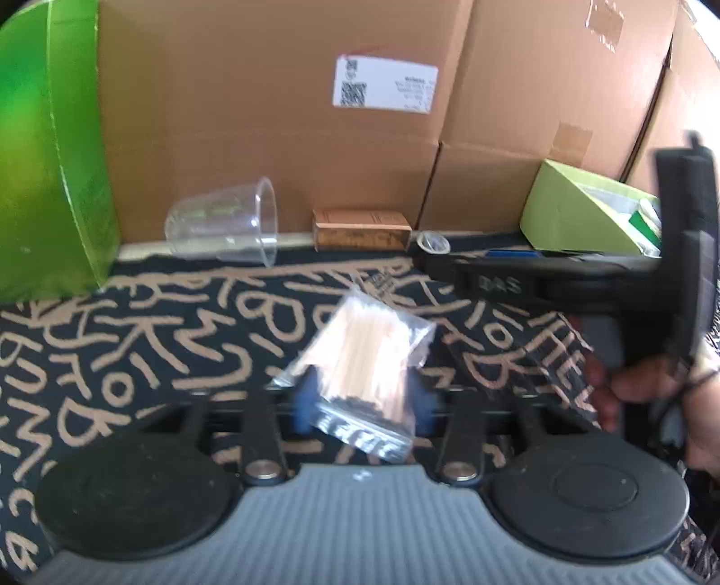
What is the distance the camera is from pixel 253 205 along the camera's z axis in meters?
0.21

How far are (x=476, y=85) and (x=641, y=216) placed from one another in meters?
0.25

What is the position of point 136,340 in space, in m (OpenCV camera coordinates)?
(-0.140, 0.031, 0.175)

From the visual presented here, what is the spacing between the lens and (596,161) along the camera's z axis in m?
0.33

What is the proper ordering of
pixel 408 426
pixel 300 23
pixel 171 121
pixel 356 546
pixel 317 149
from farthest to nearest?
pixel 317 149 > pixel 171 121 > pixel 300 23 > pixel 408 426 > pixel 356 546

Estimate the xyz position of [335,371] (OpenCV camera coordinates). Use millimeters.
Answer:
(-10, 34, 141)

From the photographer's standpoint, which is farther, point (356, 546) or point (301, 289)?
point (301, 289)

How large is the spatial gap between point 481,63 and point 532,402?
0.863 ft

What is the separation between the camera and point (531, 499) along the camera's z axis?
0.159ft

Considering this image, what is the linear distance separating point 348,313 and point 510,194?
0.27 m

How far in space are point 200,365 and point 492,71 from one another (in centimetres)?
31.3

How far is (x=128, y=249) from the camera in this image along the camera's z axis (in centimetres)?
24.0

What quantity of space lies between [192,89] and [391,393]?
23.1 cm

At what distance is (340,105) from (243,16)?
10.1cm

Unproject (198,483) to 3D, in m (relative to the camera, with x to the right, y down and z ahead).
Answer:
(-0.032, 0.038, 0.052)

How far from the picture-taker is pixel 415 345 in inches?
6.05

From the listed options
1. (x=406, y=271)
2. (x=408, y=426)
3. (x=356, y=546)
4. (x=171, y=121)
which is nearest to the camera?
(x=356, y=546)

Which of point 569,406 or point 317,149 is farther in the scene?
point 317,149

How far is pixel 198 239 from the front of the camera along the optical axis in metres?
0.22

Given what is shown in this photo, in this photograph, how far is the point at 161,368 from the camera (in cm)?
16.6

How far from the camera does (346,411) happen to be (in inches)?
5.04

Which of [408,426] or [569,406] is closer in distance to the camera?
[408,426]

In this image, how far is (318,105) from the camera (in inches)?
8.62
